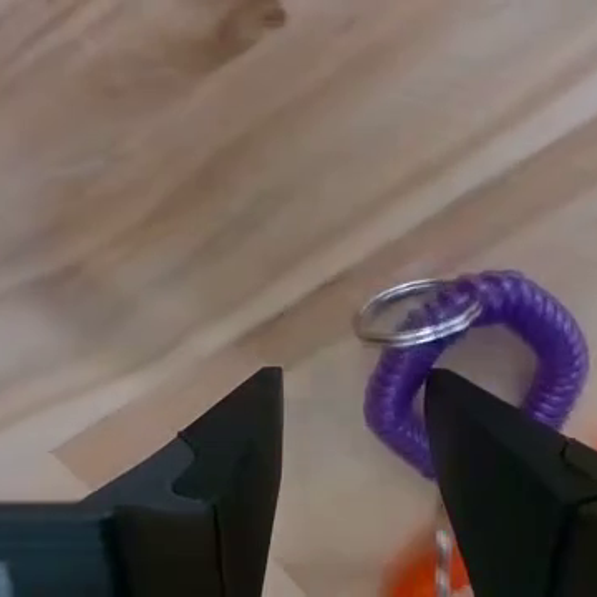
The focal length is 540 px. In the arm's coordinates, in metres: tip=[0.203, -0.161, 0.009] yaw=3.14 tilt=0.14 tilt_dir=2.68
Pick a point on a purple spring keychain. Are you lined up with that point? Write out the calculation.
Purple spring keychain: pixel (485, 365)
Going straight down, the gripper lands at: (348, 355)
Error right in the image: about 0.032 m
Error up in the image: about -0.004 m
Image right, in the arm's axes = (cos(yaw), sin(yaw)) = (cos(3.14), sin(3.14)) = (-1.000, 0.002)
Image up, in the arm's axes = (-sin(yaw), cos(yaw)) = (-0.002, -1.000)
Move = error right * image right + error up * image up = 0.032 * (-1.000, 0.002) + (-0.004) * (-0.002, -1.000) = (-0.032, 0.004) m
Target = tip + move = (0.203, -0.161) + (-0.032, 0.004) = (0.171, -0.157) m
Distance to move = sqrt((-0.032)^2 + 0.004^2) = 0.032 m
Lined up (within 0.02 m)? 0.032 >= 0.02, so no
